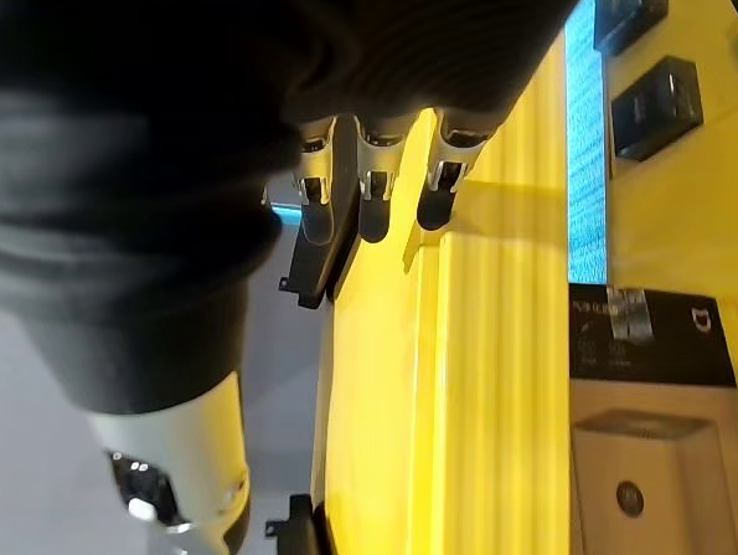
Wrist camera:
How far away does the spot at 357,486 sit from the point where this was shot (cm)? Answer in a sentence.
The spot at 357,486 lies at roughly 21.5 cm from the camera.
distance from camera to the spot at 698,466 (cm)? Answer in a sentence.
The spot at 698,466 lies at roughly 40.3 cm from the camera.
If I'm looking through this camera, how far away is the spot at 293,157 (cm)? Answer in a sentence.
In camera coordinates, the spot at 293,157 has a depth of 6.1 cm.
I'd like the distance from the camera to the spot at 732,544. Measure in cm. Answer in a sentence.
The estimated depth of the spot at 732,544 from the camera is 38.0 cm.
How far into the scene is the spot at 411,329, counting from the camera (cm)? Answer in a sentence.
From the lens, the spot at 411,329 is about 13.3 cm away.
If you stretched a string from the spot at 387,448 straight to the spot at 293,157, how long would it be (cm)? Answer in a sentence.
The estimated distance from the spot at 293,157 to the spot at 387,448 is 13.3 cm.
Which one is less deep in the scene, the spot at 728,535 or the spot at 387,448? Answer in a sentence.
In the depth comparison of the spot at 728,535 and the spot at 387,448, the closer one is the spot at 387,448.
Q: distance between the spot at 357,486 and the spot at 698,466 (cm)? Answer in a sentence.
A string stretched from the spot at 357,486 to the spot at 698,466 would measure 40.9 cm.
